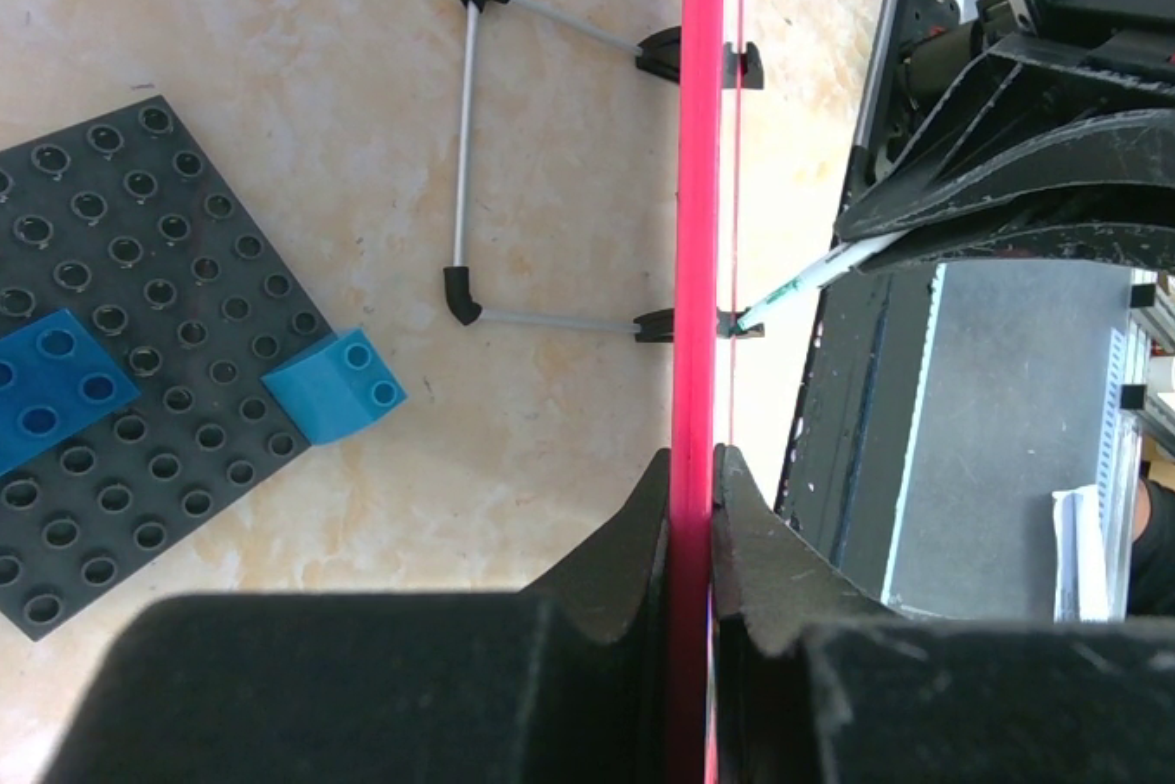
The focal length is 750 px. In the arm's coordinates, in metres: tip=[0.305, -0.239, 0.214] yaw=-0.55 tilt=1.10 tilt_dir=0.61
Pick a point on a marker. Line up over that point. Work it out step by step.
Marker: at (831, 265)
Spot straight below the gripper: (387, 447)
Gap right in the picture ~ 0.114 m
Gap up in the picture ~ 0.069 m
Picture right, in the arm's axes = (cos(yaw), sin(yaw)) = (cos(-0.55), sin(-0.55)) = (0.853, -0.523)
Picture up, in the arm's axes = (-sin(yaw), cos(yaw)) = (0.523, 0.853)
Move = gap right * picture right + gap up * picture up = 0.114 * (0.853, -0.523) + 0.069 * (0.523, 0.853) = (0.133, -0.001) m
Target = tip + move = (0.305, -0.239) + (0.133, -0.001) = (0.438, -0.240) m
Length of the move = sqrt(0.133**2 + (-0.001)**2) = 0.133 m
Lined up to begin with (within 0.02 m)? 0.133 >= 0.02, so no
